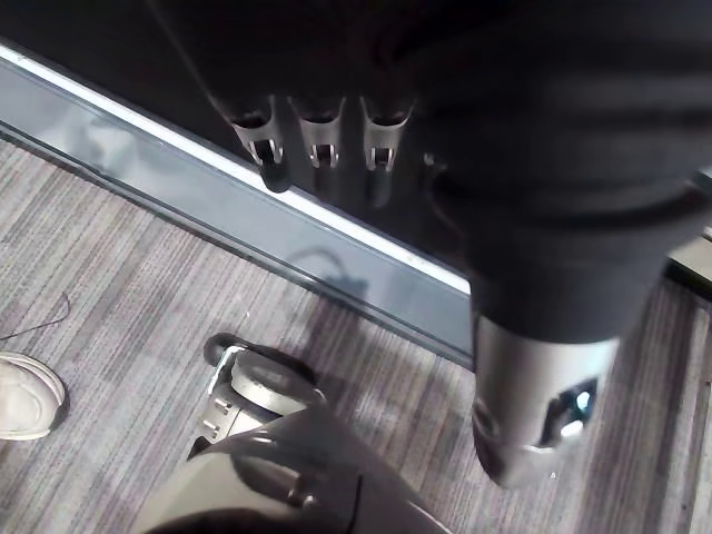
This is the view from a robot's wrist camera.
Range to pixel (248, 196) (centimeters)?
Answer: about 45.5 cm
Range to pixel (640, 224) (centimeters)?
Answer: about 6.2 cm
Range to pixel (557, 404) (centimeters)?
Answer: about 9.6 cm
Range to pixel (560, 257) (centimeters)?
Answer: about 7.0 cm
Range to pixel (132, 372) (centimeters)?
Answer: about 51.0 cm
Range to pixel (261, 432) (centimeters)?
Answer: about 17.3 cm
